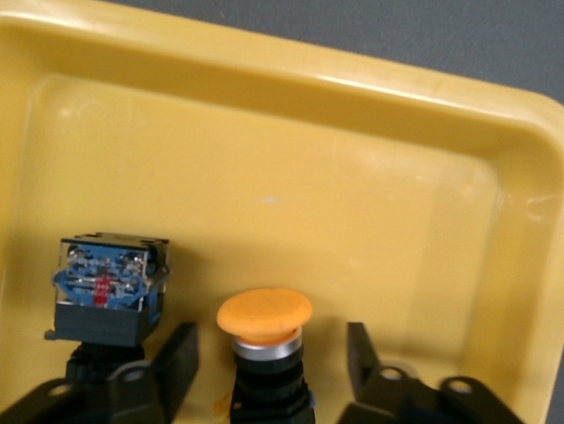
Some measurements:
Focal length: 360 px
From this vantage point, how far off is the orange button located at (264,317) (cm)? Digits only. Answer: 14
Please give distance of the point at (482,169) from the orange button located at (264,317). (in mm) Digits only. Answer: 120
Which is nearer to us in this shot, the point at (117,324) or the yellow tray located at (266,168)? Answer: point at (117,324)
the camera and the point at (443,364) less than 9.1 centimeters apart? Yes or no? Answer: no
